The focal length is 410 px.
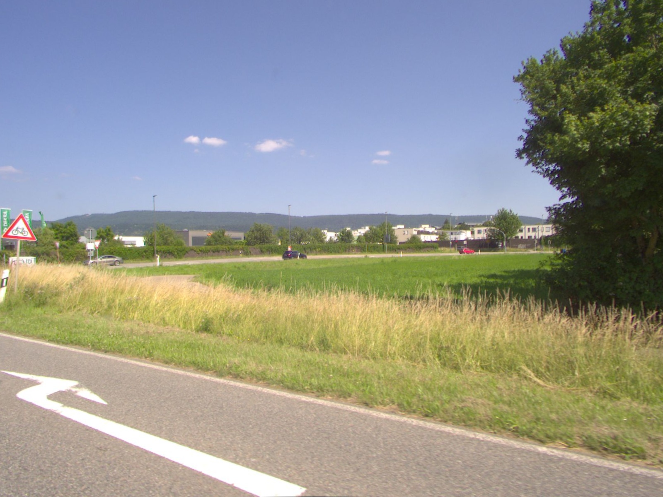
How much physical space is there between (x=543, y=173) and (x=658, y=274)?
3.78 m

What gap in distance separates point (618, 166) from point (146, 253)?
213ft

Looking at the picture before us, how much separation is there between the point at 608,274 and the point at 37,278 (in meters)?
18.3

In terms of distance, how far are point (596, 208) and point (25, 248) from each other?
67796 millimetres

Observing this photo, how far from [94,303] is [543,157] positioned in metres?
13.2

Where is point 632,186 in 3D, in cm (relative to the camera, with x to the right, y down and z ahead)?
(619, -121, 874)

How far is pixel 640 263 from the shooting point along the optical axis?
11319 mm

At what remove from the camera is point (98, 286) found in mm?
11681

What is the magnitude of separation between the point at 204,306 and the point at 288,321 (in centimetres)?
319

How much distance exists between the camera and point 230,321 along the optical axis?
327 inches

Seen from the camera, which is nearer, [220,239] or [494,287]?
[494,287]

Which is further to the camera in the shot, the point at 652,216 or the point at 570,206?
the point at 570,206

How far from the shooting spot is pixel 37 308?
10.4 m

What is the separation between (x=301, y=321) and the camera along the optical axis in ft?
26.9

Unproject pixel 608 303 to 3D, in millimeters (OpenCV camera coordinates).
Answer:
(7562, 1464, 11509)

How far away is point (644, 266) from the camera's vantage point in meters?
10.9

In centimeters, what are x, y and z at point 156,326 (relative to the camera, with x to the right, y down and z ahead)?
(-384, 166, 872)

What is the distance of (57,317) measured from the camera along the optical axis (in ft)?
30.9

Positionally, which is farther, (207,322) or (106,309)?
(106,309)

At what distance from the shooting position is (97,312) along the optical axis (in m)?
10.3

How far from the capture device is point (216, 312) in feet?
29.1

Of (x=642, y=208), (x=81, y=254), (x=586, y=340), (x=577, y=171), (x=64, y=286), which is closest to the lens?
(x=586, y=340)

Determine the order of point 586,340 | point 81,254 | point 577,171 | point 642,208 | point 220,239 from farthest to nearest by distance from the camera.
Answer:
point 220,239
point 81,254
point 577,171
point 642,208
point 586,340
